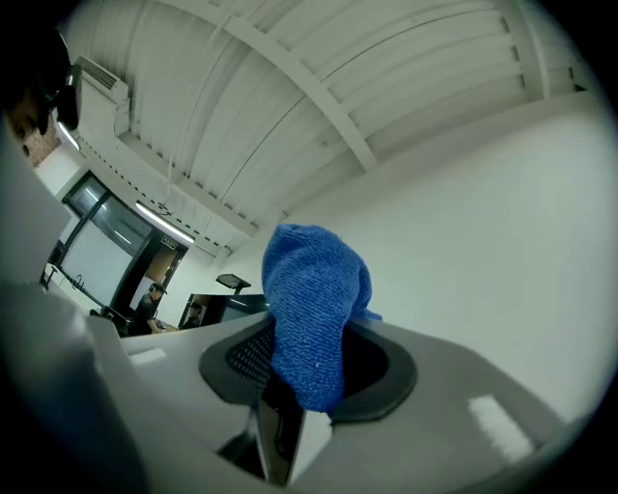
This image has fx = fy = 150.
distance camera pixel [251, 224]
[A] 20 feet
[B] 33 feet
[C] 7 feet
[D] 12 feet
C
distance camera pixel [190, 225]
[A] 5 feet
[B] 14 feet
[C] 8 feet
C
distance camera pixel [220, 184]
[A] 8 feet
[B] 5 feet
B
distance camera pixel [430, 152]
[A] 5 feet
[B] 1 foot
[C] 10 feet
[D] 2 feet
D
distance camera pixel [266, 227]
[A] 6 feet
[B] 9 feet
[C] 3 feet
[D] 4 feet
A
Give an estimate of the distance between pixel [425, 300] and pixel [430, 152].
[A] 1 foot
[B] 6 feet
[C] 3 feet
C
In three-dimensional space, how far apart are pixel [402, 277] and pixel [220, 184]?
[A] 12 feet
[B] 35 feet
[C] 20 feet
[D] 7 feet
D
